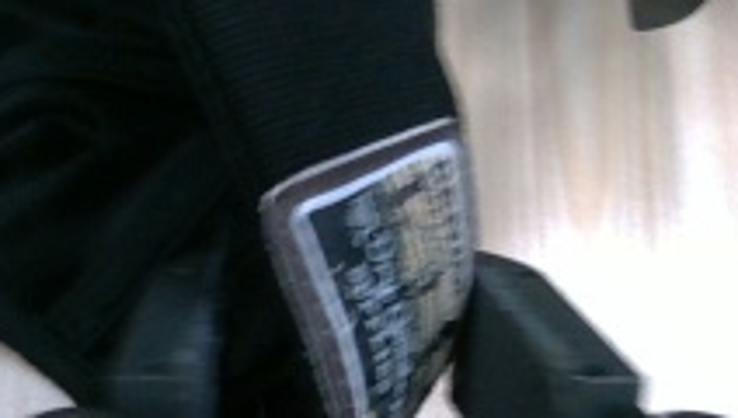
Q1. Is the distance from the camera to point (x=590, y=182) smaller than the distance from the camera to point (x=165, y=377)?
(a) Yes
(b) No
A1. b

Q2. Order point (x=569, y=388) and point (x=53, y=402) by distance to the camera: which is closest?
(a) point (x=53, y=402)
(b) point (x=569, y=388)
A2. b

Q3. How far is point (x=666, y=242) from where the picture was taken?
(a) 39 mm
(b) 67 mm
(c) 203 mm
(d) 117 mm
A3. c

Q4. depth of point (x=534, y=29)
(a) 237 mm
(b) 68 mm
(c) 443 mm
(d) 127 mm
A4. a

